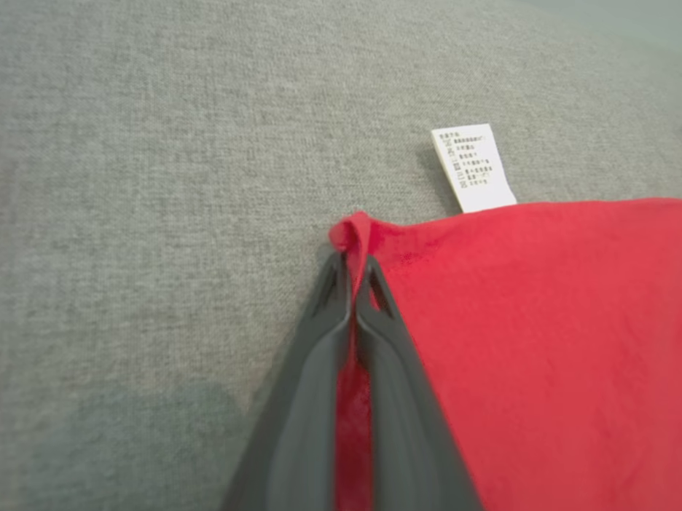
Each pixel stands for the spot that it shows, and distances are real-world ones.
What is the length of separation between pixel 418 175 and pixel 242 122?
0.197ft

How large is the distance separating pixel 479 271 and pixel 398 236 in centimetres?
3.0

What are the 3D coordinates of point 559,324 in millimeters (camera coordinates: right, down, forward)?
(71, 22, 114)

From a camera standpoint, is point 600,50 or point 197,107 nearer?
point 197,107

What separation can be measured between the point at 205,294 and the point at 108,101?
0.209ft

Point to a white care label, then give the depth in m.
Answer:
(473, 167), 0.122 m

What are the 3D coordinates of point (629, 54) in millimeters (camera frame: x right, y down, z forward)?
(206, -143, 240)

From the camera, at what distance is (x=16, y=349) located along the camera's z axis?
7.0 cm

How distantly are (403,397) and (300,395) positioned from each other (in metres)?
0.02

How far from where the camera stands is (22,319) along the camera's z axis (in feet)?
0.24

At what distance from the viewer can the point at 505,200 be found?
0.13 m

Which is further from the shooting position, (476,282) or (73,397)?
(476,282)

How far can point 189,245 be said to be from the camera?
0.09 metres

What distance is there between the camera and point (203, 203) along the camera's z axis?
9.4 cm

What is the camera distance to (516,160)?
141 millimetres

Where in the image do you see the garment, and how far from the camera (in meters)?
(589, 346), 0.114 meters

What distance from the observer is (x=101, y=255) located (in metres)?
0.08

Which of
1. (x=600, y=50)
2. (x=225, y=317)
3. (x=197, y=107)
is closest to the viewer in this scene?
(x=225, y=317)

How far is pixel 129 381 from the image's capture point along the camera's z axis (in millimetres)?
74
